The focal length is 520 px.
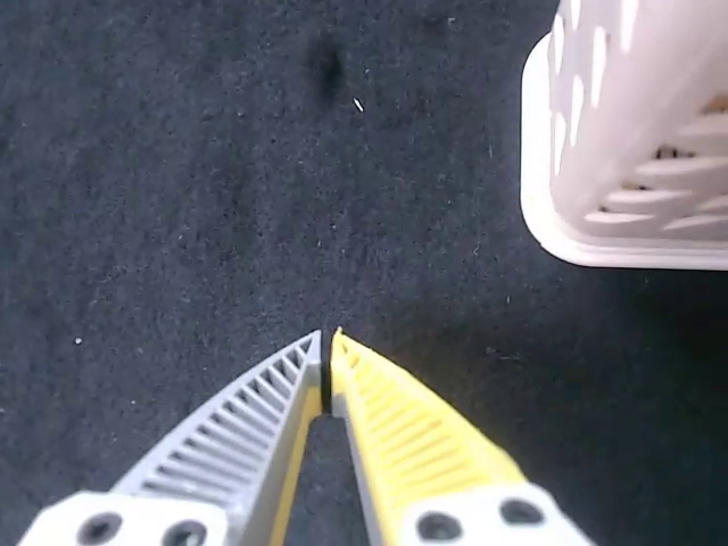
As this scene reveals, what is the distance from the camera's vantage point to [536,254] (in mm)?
145

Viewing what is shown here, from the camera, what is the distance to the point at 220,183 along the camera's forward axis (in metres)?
0.16

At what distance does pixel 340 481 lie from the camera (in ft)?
0.46

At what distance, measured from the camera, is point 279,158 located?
16.2cm

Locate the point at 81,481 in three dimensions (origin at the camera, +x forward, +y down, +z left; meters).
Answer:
(0.152, 0.063, 0.079)

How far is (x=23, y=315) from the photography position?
166 mm

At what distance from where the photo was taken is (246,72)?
0.559ft

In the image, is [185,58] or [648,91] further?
[185,58]

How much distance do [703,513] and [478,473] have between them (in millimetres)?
83

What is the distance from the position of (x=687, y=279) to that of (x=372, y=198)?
0.09 meters

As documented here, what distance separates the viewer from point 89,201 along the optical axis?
17.0cm

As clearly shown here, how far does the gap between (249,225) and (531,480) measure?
106 millimetres

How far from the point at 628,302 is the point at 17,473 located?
7.22 inches

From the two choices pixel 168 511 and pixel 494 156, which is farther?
pixel 494 156

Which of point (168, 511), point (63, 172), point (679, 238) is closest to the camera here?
point (168, 511)

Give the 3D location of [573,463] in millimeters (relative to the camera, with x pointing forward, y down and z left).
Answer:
(133, 50, -57)

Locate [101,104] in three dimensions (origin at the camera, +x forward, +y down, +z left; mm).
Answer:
(177, -56, 85)

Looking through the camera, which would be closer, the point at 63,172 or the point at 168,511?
the point at 168,511

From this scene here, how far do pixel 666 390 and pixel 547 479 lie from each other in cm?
3.8

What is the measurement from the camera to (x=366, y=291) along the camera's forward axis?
150 mm

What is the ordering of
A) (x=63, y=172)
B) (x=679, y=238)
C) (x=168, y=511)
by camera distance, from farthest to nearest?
(x=63, y=172) → (x=679, y=238) → (x=168, y=511)

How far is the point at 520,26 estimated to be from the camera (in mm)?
159

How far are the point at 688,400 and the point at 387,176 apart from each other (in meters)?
0.10
